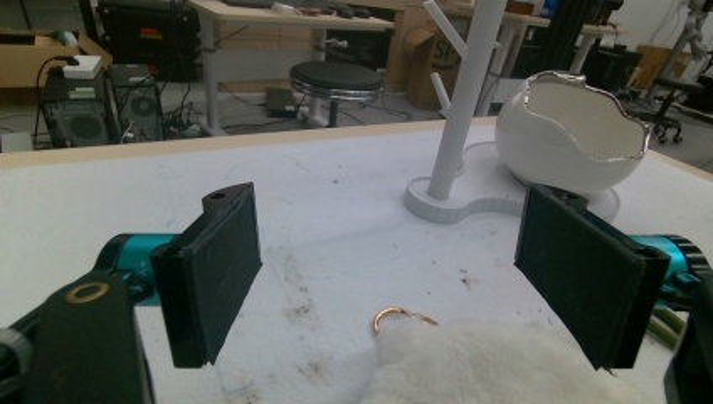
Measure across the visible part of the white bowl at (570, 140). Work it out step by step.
Actual span ~ 12.5 cm
Edge pixels: (508, 100), (626, 175)
Apparent span = sqrt((626 - 508)**2 + (175 - 100)**2) = 140 px
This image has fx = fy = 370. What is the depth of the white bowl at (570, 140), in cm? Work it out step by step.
Depth = focal length * actual span / apparent span = 370 * 12.5 / 140 = 33.0 cm
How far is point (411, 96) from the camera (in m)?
2.836
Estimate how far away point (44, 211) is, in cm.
26.0
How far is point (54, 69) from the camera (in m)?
1.284
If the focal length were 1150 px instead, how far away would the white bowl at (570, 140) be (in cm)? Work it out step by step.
Depth = focal length * actual span / apparent span = 1150 * 12.5 / 140 = 102.7 cm
